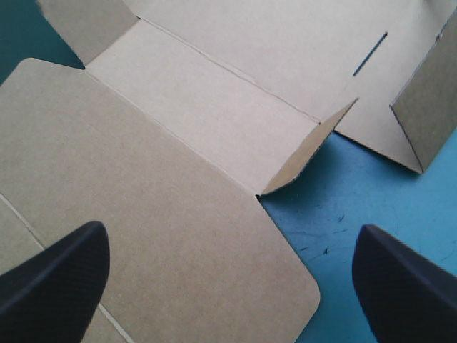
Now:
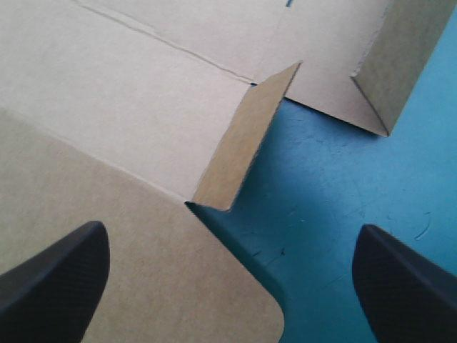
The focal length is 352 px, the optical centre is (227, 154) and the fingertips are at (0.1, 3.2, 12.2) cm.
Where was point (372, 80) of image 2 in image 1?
[406, 114]
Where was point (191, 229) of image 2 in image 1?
[256, 215]
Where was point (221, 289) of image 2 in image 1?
[272, 265]
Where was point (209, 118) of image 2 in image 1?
[284, 141]
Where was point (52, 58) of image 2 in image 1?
[182, 87]
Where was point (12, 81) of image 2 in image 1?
[153, 98]
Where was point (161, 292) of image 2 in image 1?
[224, 259]
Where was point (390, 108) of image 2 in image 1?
[423, 145]
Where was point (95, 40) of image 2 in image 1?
[213, 81]
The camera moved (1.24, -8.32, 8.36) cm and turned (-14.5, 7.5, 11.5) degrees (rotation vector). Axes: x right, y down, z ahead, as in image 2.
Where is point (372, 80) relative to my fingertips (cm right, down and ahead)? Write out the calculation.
In image 1: (406, 114)
Lens distortion: small
With the camera's turn undone = (406, 114) rotated by (14.5, -7.5, -11.5) degrees = (342, -8)
Disparity in y = -8 - 80 = -88 px
Pixels from centre = -8 - 154 = -162 px
Depth = (focal length · move down - pixels from centre · move ahead) / disparity = (352 · (-8.32) - (-162) · 8.36) / (-88) = (-2928.64 - (-1354.32)) / (-88) = -1574.32 / (-88) = 17.9 cm
Right of the camera = (x - centre x) · depth / focal length = (372 - 227) · 17.9 / 352 = 7.4 cm
Down from the camera = (y - centre y) · depth / focal length = (80 - 154) · 17.9 / 352 = -3.8 cm
From the fingertips = (right, down, depth) - fingertips = (7.4, -3.8, 17.9) - (0.1, 3.2, 12.2) = (7.3, -7.0, 5.7) cm
Between the fingers? no
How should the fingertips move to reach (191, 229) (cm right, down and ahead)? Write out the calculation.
In image 1: (256, 215)
Lens distortion: small
With the camera's turn undone = (256, 215) rotated by (14.5, -7.5, -11.5) degrees = (212, 123)
Disparity in y = 123 - 229 = -106 px
Pixels from centre = 123 - 154 = -31 px
Depth = (focal length · move down - pixels from centre · move ahead) / disparity = (352 · (-8.32) - (-31) · 8.36) / (-106) = (-2928.64 - (-259.16)) / (-106) = -2669.48 / (-106) = 25.2 cm
Right of the camera = (x - centre x) · depth / focal length = (191 - 227) · 25.2 / 352 = -2.6 cm
Down from the camera = (y - centre y) · depth / focal length = (229 - 154) · 25.2 / 352 = 5.4 cm
From the fingertips = (right, down, depth) - fingertips = (-2.6, 5.4, 25.2) - (0.1, 3.2, 12.2) = (-2.7, 2.2, 13.0) cm
Between the fingers? no
